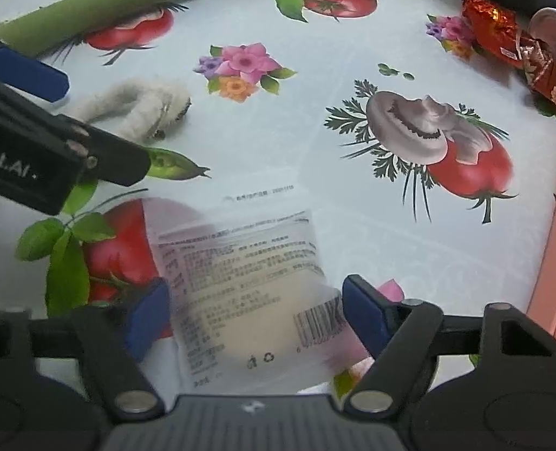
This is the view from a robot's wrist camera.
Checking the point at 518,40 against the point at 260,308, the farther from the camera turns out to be the point at 518,40.
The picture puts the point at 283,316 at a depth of 16.1 centimeters.
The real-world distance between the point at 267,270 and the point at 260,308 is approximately 1.6 centimeters.
